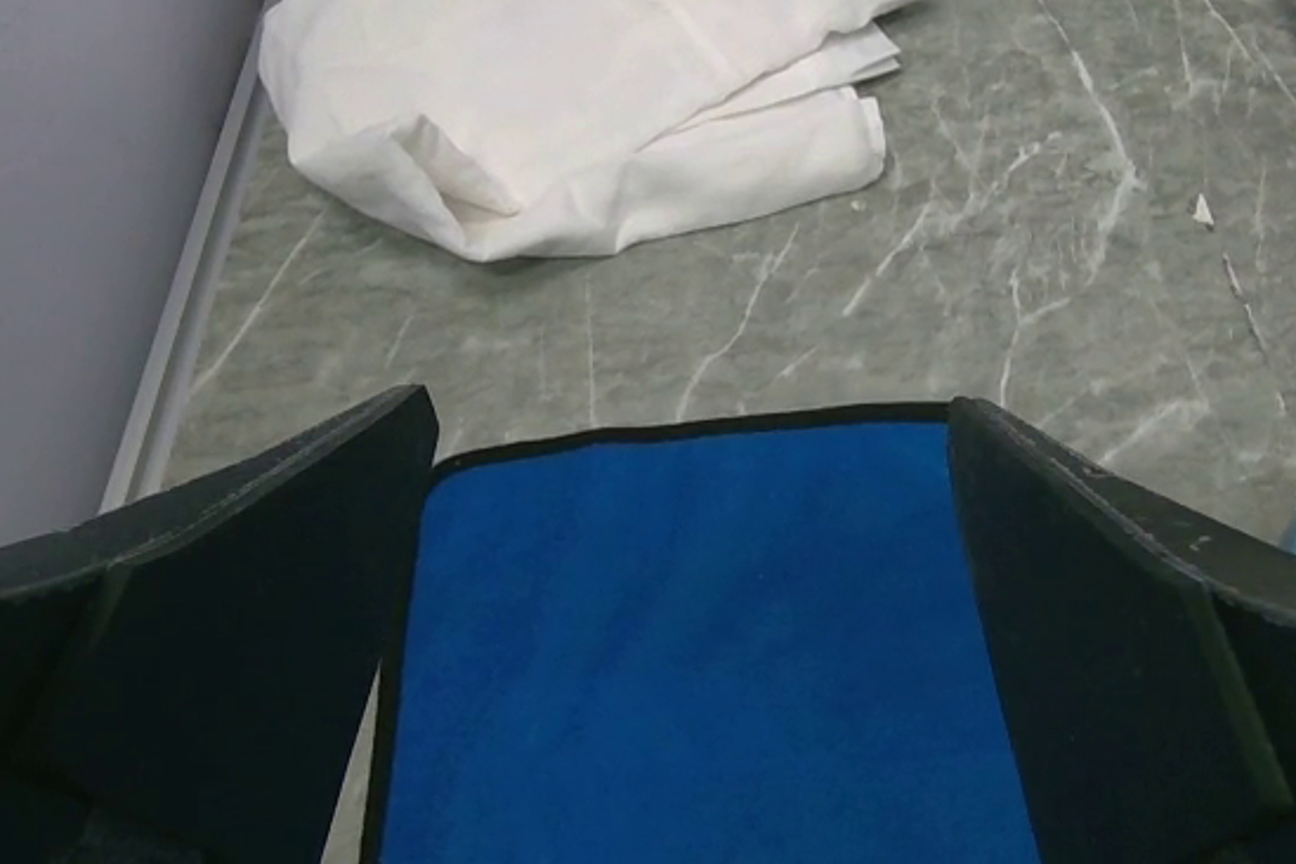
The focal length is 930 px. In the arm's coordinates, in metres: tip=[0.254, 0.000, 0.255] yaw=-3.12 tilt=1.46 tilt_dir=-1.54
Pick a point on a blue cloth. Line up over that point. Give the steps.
Blue cloth: at (697, 650)
Going straight down, the gripper lands at: (716, 693)
Error right in the image ≈ -0.008 m
Error up in the image ≈ 0.016 m
Image right, in the arm's axes = (cos(yaw), sin(yaw)) = (cos(-3.12), sin(-3.12)) = (-1.000, -0.022)
Image up, in the arm's axes = (-sin(yaw), cos(yaw)) = (0.022, -1.000)
Move = error right × image right + error up × image up = -0.008 × (-1.000, -0.022) + 0.016 × (0.022, -1.000) = (0.008, -0.016) m
Target = tip + move = (0.254, 0.000) + (0.008, -0.016) = (0.262, -0.016) m
Length of the move = √(0.008² + (-0.016)²) = 0.018 m
Lined up to begin with (within 0.02 m)? 0.018 < 0.02, so yes
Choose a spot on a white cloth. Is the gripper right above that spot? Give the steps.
White cloth: at (572, 79)
Going straight down, the gripper lands at: (716, 693)
Error right in the image ≈ -0.084 m
Error up in the image ≈ 0.307 m
Image right, in the arm's axes = (cos(yaw), sin(yaw)) = (cos(-3.12), sin(-3.12)) = (-1.000, -0.022)
Image up, in the arm's axes = (-sin(yaw), cos(yaw)) = (0.022, -1.000)
Move = error right × image right + error up × image up = -0.084 × (-1.000, -0.022) + 0.307 × (0.022, -1.000) = (0.091, -0.305) m
Target = tip + move = (0.254, 0.000) + (0.091, -0.305) = (0.345, -0.305) m
Length of the move = √(0.091² + (-0.305)²) = 0.318 m
Lined up (within 0.02 m)? 0.318 ≥ 0.02, so no
